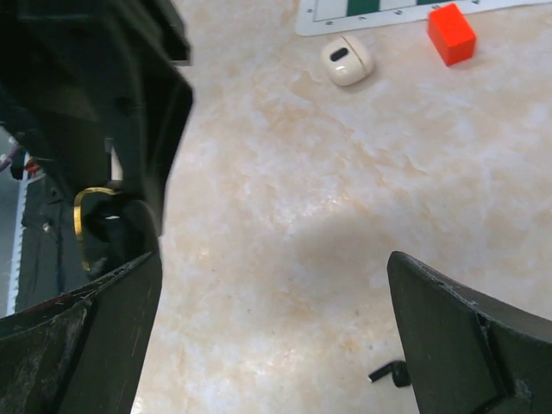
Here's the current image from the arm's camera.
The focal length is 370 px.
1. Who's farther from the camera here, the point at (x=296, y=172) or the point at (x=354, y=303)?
the point at (x=296, y=172)
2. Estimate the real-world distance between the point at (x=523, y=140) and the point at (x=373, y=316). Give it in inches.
about 7.4 inches
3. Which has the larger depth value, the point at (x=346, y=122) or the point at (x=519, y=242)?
the point at (x=346, y=122)
